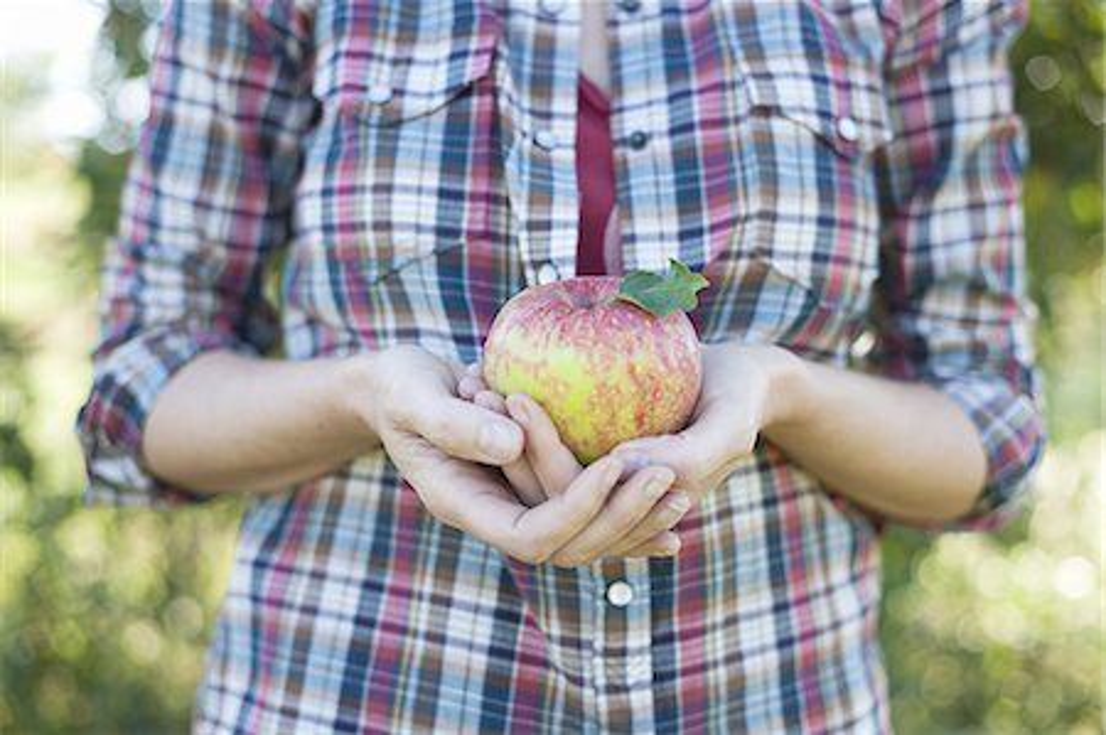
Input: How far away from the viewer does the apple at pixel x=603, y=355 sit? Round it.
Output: Approximately 94 centimetres.
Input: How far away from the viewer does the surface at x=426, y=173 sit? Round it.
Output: Approximately 104 centimetres.
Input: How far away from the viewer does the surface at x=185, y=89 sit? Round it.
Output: Approximately 109 centimetres.
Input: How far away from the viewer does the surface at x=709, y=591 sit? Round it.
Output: Approximately 103 centimetres.
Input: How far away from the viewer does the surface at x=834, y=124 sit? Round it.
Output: Approximately 106 centimetres.
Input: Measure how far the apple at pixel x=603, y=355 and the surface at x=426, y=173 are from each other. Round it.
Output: Approximately 14 centimetres.
